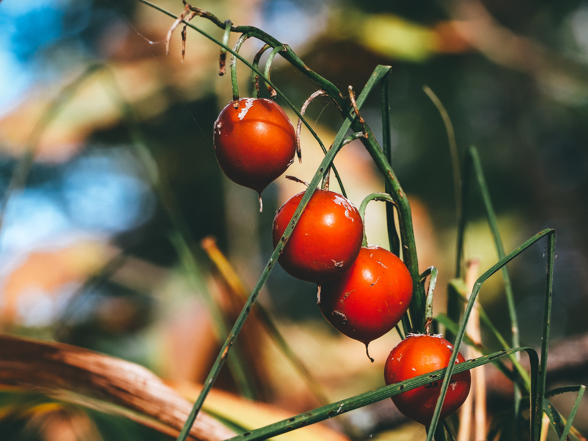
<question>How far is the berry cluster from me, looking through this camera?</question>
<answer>It's roughly 5.6 cm from the lens.</answer>
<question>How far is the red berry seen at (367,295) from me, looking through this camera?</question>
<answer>It's roughly 5.8 cm from the lens.</answer>
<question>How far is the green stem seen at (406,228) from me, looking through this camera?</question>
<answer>It's roughly 5.9 cm from the lens.</answer>
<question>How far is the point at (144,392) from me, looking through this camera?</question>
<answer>It's roughly 8.0 cm from the lens.</answer>
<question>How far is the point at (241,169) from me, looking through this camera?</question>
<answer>It's roughly 5.8 cm from the lens.</answer>
